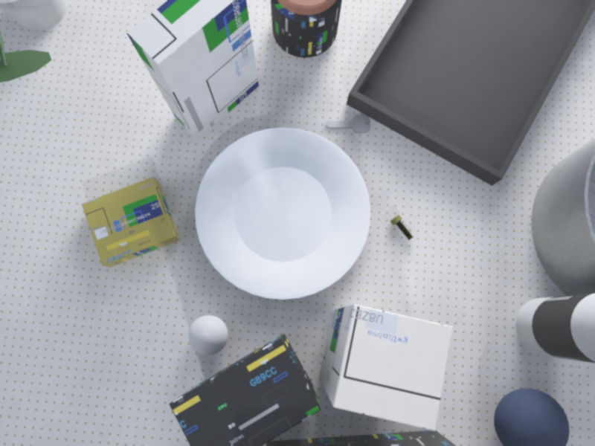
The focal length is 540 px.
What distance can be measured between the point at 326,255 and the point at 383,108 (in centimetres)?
16.9

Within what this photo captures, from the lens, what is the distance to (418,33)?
2.044ft

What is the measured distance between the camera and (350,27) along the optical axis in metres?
0.627

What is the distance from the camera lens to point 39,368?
55.6cm

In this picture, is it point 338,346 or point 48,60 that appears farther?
point 48,60

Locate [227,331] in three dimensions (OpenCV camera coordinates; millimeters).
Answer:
(-71, 109, 541)

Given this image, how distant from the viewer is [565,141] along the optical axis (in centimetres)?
60.4

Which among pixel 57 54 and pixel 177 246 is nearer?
pixel 177 246

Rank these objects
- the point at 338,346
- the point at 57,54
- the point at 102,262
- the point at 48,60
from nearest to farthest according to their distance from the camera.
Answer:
1. the point at 338,346
2. the point at 48,60
3. the point at 102,262
4. the point at 57,54

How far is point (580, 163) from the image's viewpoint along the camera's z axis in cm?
50.3

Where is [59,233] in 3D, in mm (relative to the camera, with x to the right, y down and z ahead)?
(-256, 11, 581)

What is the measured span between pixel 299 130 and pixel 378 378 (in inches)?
12.11

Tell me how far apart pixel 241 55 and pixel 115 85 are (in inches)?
7.02

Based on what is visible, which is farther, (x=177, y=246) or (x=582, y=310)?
(x=177, y=246)

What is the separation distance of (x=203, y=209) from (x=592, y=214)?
1.378 ft

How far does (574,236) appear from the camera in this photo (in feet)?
1.626

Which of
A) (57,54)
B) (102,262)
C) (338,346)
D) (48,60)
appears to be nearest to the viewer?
(338,346)

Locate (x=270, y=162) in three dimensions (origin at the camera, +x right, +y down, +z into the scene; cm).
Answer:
(-3.0, -6.6, 59.0)

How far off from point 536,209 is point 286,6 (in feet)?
1.103

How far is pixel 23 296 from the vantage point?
56.8 centimetres

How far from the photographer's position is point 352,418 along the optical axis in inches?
21.62

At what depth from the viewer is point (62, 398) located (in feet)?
1.806

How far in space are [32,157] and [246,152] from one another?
0.782 ft
